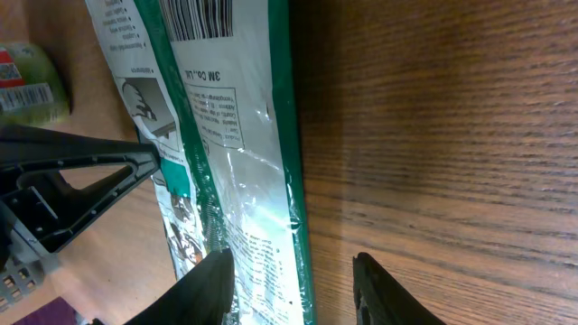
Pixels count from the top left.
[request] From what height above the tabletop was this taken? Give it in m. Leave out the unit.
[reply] 0.10
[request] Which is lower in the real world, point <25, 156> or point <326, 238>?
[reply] point <326, 238>
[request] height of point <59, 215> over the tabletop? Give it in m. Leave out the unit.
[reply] 0.06
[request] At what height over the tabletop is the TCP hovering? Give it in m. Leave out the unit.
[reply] 0.04
